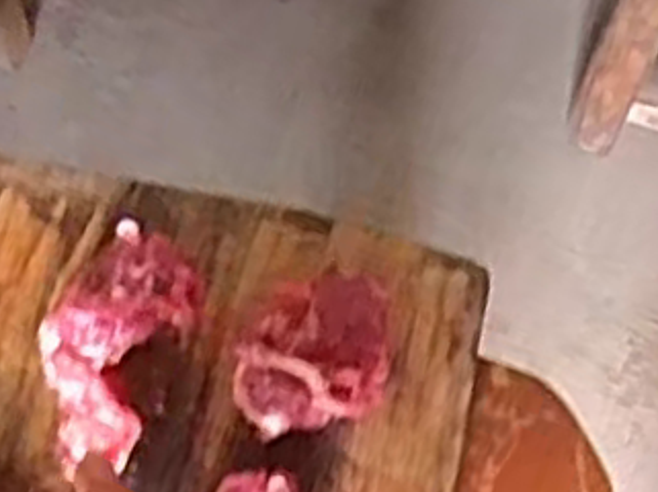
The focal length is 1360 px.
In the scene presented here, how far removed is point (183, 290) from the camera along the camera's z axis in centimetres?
53.4

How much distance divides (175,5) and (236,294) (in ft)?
2.68

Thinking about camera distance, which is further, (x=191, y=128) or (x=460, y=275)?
(x=191, y=128)

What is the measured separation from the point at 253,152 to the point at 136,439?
845mm

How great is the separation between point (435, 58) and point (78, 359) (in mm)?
883

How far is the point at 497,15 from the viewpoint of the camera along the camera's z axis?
4.382ft

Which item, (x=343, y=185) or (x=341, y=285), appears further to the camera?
(x=343, y=185)

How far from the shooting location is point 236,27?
133.7cm

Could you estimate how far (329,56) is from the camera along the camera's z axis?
1.34 m

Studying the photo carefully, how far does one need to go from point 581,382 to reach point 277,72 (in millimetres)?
422

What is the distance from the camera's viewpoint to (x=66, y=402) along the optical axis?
52.7cm

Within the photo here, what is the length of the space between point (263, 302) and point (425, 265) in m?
0.07

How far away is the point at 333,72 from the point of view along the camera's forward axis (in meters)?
1.35

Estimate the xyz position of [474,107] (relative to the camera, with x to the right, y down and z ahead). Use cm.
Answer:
(14.3, -13.5, 135.6)

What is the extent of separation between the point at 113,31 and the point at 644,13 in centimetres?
51.7

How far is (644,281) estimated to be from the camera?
1.31 m

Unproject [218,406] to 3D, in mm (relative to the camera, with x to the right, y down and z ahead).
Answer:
(-44, 64, 536)

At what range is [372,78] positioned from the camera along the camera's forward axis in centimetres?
135.0

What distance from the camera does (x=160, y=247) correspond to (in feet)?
1.75

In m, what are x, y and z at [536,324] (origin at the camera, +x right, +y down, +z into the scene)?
(0.199, 0.076, 1.306)

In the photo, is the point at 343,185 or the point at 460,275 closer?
the point at 460,275
